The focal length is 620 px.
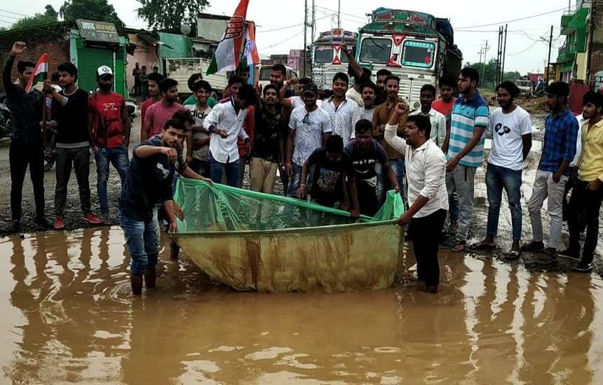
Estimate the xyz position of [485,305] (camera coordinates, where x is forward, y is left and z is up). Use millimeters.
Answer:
(4723, -1395, -859)

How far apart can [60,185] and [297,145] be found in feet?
8.50

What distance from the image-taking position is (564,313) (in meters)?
4.57

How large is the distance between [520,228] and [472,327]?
6.95 ft

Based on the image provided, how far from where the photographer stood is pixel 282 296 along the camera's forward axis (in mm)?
4734

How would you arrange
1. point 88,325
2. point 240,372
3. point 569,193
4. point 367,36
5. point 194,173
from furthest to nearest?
point 367,36 → point 569,193 → point 194,173 → point 88,325 → point 240,372

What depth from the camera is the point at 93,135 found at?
21.8ft

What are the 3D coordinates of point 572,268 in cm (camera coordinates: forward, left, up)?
(564, -245, -69)

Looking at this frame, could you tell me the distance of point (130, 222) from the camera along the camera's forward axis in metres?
4.58

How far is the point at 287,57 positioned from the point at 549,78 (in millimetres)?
24990

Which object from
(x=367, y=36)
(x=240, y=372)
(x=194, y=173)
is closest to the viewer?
(x=240, y=372)

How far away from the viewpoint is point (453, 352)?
12.5 feet

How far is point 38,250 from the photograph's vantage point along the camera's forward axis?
591cm

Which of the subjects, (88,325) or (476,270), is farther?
(476,270)

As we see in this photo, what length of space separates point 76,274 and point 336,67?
14945mm

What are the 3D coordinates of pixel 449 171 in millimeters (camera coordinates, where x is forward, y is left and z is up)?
(6203, -1470, 206)

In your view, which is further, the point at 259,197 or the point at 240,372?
the point at 259,197

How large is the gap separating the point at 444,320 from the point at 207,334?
1658mm

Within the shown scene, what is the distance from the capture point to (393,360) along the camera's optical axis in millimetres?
3684

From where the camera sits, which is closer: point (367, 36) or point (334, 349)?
point (334, 349)

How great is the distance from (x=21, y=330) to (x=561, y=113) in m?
4.84

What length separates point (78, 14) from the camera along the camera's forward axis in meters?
56.4

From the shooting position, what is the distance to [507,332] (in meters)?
4.17
